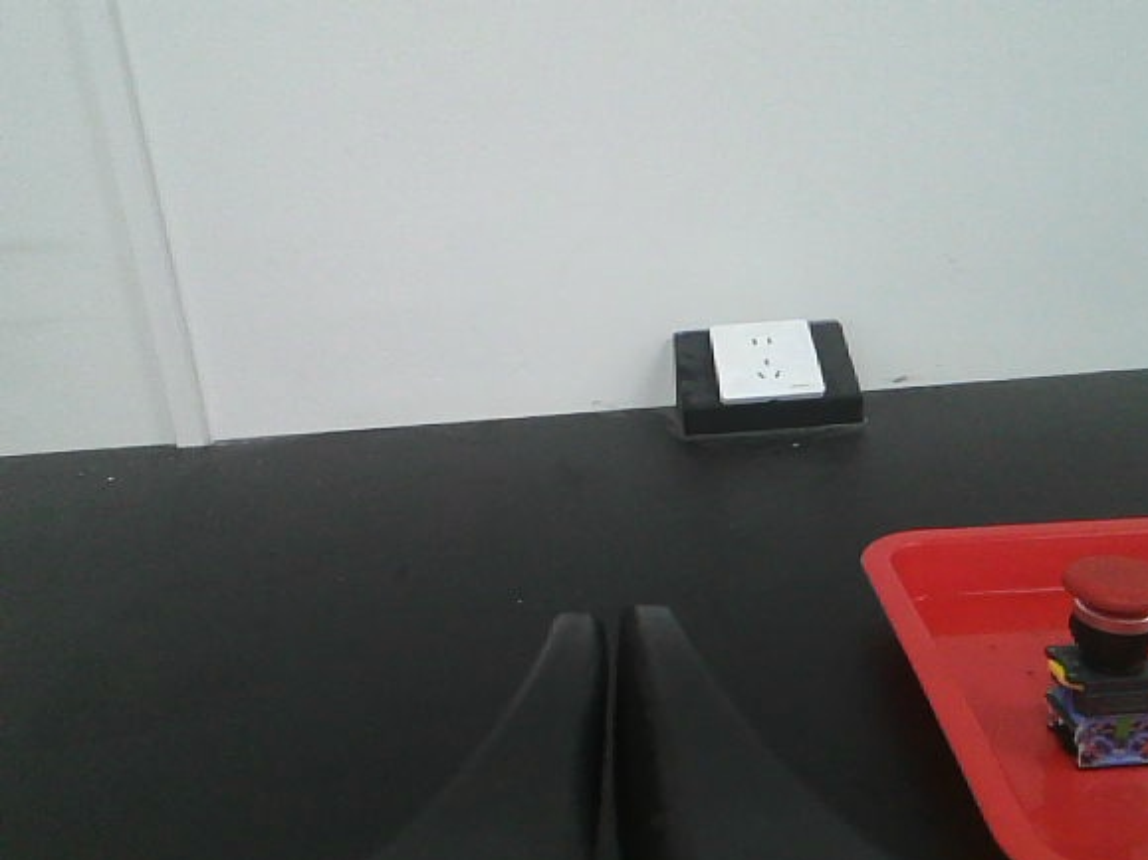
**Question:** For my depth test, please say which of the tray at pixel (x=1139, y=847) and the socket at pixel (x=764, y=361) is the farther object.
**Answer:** socket

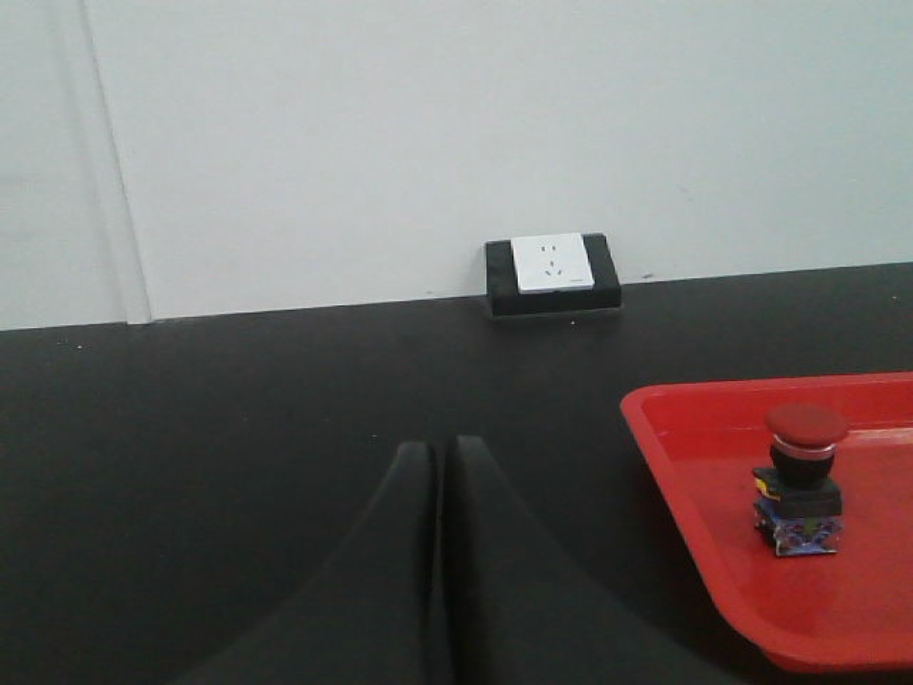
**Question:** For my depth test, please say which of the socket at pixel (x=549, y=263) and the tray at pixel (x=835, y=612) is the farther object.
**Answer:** socket

